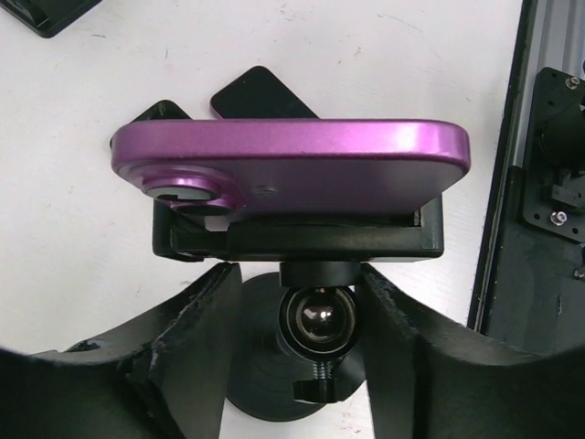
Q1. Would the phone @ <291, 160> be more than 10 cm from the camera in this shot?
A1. No

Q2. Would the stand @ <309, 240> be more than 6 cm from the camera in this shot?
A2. Yes

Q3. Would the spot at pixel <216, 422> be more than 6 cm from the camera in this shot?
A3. Yes

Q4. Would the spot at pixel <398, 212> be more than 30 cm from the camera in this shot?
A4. No

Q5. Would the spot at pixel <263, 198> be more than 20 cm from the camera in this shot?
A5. No

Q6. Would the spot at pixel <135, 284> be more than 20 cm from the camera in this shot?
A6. Yes

